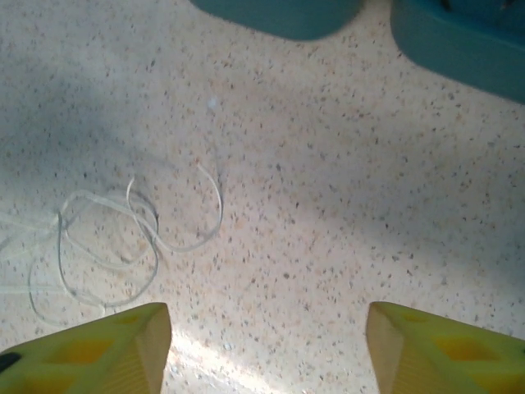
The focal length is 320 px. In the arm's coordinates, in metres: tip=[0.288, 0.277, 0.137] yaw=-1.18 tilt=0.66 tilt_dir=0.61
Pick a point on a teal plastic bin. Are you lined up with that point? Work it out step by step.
Teal plastic bin: at (294, 20)
Spot straight below the gripper: (300, 285)
Gap right in the image ~ 0.004 m
Gap up in the image ~ 0.166 m
Image right, in the arm's axes = (cos(yaw), sin(yaw)) = (cos(-1.18), sin(-1.18)) = (0.381, -0.925)
Image up, in the arm's axes = (-sin(yaw), cos(yaw)) = (0.925, 0.381)
Move = gap right * image right + gap up * image up = 0.004 * (0.381, -0.925) + 0.166 * (0.925, 0.381) = (0.155, 0.060) m
Goal = tip + move = (0.288, 0.277) + (0.155, 0.060) = (0.443, 0.337) m
Distance to move = sqrt(0.155**2 + 0.060**2) = 0.166 m
Lined up (within 0.02 m)? 0.166 >= 0.02, so no
